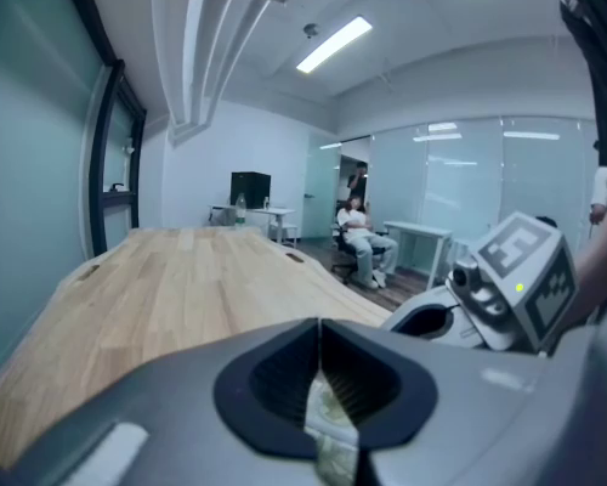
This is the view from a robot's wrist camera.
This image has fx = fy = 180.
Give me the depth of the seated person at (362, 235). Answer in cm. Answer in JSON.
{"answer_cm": 225.7}
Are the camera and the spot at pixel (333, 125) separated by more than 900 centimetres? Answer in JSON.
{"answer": false}
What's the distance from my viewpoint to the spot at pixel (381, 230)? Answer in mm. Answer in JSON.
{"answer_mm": 3229}
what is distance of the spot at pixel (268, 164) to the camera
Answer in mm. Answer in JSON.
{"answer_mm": 3268}
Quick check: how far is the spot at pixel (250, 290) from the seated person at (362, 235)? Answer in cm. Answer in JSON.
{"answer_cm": 203.4}
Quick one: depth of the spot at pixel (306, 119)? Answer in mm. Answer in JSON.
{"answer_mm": 3420}
